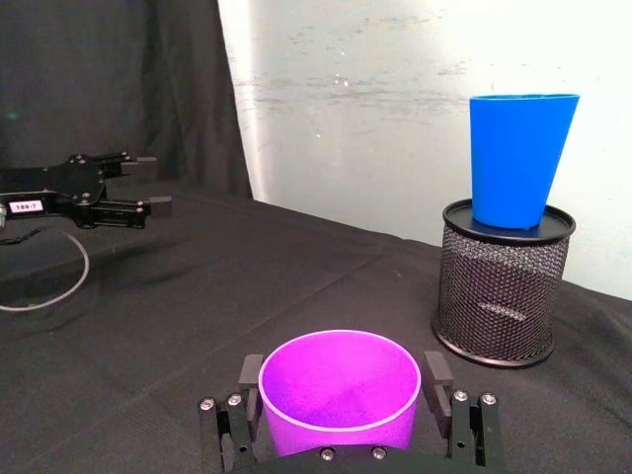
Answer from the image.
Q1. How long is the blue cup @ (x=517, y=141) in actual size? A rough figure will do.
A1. 8cm

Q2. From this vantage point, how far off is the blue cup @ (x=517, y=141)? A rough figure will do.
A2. 23cm

